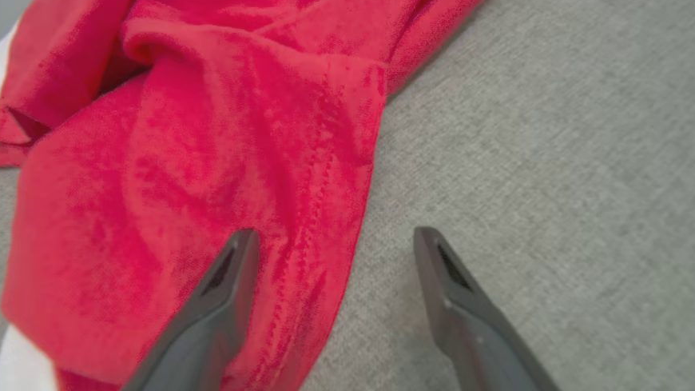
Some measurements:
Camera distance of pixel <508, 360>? I'd say 6.5cm.
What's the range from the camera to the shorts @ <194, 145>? Looks like 10.9cm.
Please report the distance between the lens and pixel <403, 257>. It's 10.9cm away.
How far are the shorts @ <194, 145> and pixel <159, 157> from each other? Somewhere around 1.0cm.
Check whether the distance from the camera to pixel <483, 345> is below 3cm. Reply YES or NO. NO.
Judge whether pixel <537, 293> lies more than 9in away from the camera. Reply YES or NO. NO.
